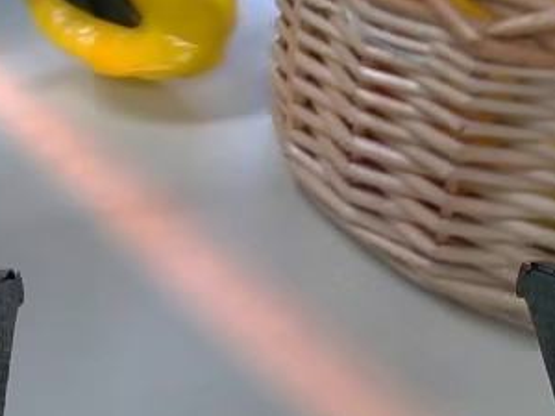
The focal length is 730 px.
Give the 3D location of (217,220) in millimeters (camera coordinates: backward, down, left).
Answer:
(-251, 5, 21)

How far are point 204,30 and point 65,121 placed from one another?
66 mm

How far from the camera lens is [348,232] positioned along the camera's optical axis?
0.249 meters

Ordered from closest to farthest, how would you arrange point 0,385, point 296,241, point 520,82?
1. point 0,385
2. point 520,82
3. point 296,241

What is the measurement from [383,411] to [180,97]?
0.163 m

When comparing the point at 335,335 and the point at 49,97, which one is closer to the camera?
the point at 335,335

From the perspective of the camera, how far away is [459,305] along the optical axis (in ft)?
0.749

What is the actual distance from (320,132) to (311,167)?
0.015m

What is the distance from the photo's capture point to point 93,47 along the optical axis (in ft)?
0.921

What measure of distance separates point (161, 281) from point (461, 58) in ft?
0.359

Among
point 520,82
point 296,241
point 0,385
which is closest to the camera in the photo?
point 0,385

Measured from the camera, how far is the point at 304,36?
0.223 meters

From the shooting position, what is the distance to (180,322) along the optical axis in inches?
8.52

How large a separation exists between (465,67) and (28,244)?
5.72 inches

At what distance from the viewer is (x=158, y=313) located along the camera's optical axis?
8.60 inches

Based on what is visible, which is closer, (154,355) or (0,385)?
(0,385)

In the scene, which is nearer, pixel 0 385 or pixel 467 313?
pixel 0 385

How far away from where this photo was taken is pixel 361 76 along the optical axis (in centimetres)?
20.4

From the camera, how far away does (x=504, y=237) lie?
0.202 meters

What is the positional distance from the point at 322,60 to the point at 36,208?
0.111 metres

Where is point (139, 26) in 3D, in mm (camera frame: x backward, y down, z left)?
(-276, -68, 52)

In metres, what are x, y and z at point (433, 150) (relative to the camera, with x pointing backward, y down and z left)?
(-0.202, -0.015, -0.041)

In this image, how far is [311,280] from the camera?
0.233m
